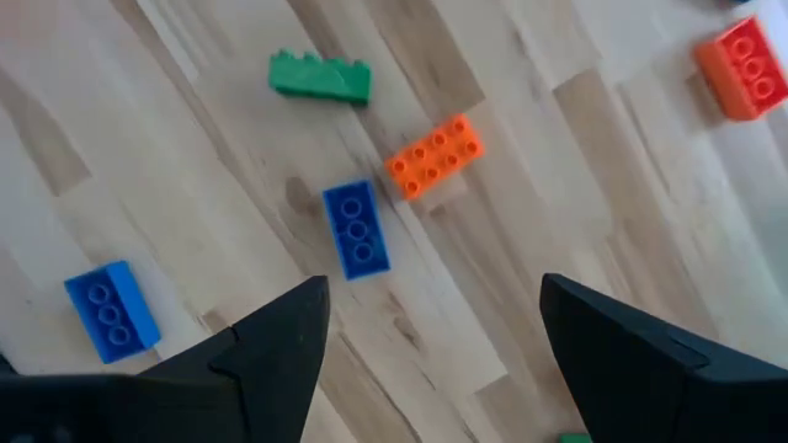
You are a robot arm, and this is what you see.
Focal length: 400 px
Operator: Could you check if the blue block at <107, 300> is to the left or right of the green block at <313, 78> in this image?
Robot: Left
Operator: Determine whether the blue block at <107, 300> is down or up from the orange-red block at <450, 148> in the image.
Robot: Down
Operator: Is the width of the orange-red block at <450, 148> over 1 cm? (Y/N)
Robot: Y
